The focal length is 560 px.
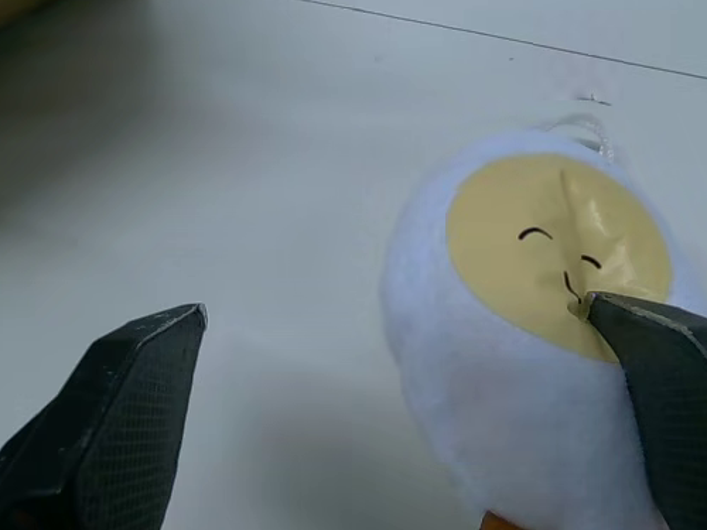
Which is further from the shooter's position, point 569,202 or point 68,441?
point 569,202

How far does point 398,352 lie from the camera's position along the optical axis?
116 millimetres

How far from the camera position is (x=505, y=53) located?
0.695 ft

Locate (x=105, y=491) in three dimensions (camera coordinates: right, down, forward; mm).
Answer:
(-28, 26, 62)

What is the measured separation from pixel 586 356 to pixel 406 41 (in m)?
0.166

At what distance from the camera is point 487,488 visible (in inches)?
3.66

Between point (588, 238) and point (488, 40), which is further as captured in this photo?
point (488, 40)

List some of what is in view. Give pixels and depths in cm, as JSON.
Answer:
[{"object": "white-and-yellow plush toy", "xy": [536, 330], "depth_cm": 9.5}]

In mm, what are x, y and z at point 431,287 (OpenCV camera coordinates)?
(15, 4, 105)

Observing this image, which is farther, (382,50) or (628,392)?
(382,50)

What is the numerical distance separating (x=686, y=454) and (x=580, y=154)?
0.253ft

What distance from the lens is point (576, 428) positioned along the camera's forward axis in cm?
8.8

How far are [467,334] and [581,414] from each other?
22 mm

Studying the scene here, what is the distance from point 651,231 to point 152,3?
0.238 meters

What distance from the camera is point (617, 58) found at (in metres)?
0.207

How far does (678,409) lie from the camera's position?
0.075m

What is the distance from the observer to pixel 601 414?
87mm

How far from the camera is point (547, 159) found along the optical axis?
123 millimetres
